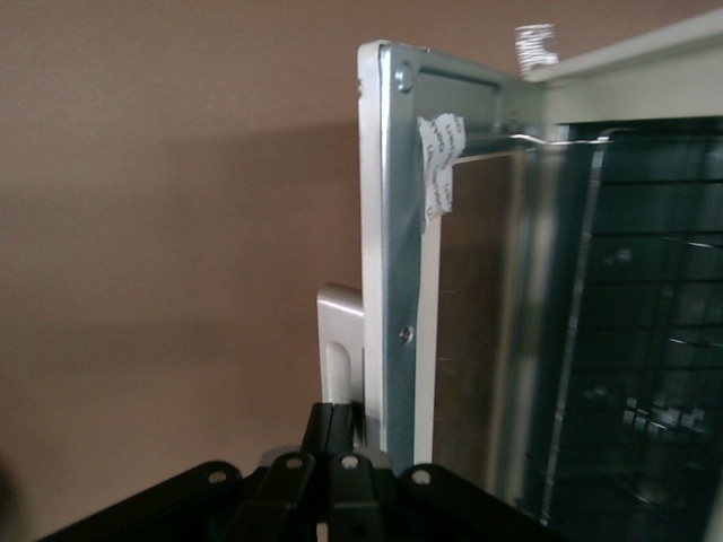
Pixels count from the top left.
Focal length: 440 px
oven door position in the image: (x=390, y=226)
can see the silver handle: Yes.
